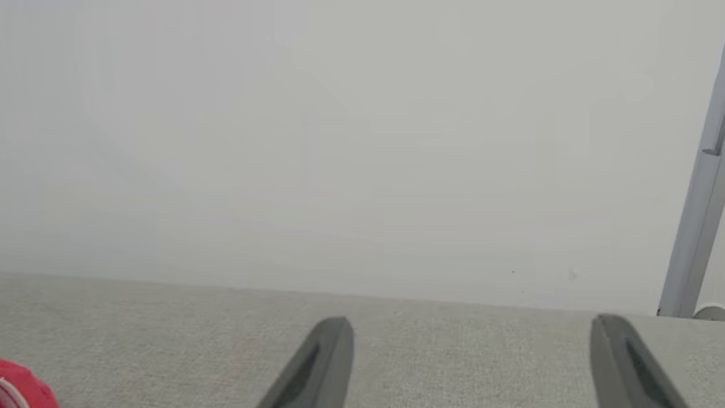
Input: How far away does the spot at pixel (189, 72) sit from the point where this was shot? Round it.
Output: The depth is 22 inches.
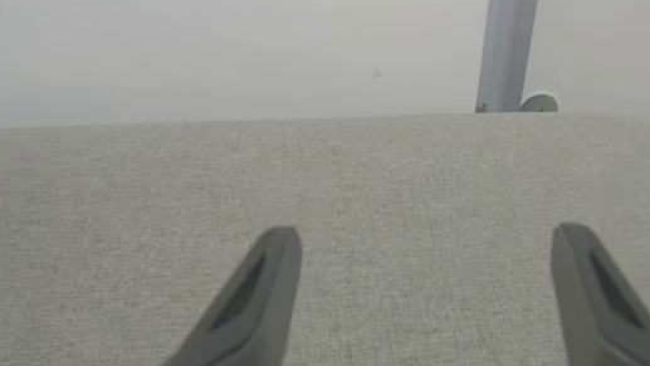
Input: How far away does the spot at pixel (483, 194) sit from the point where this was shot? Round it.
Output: The depth is 13 inches.
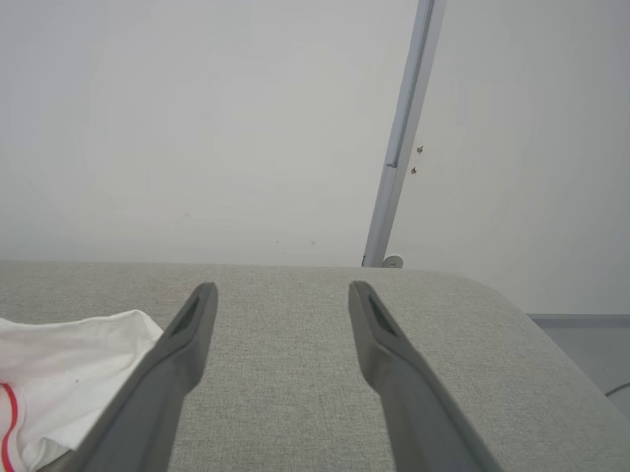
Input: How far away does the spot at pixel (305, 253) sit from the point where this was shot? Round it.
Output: The depth is 23 inches.
